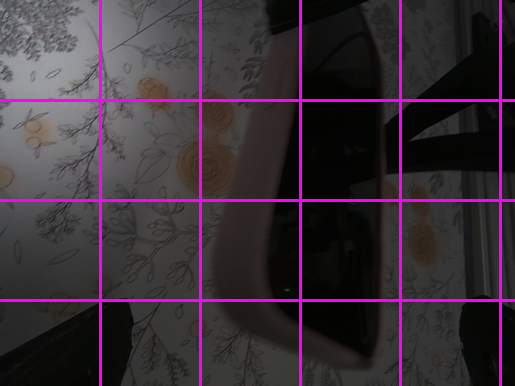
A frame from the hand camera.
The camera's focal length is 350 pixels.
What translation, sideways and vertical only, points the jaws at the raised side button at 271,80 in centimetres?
Left by 0.6 cm; up by 5.9 cm.
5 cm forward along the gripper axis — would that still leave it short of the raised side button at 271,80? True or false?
False.
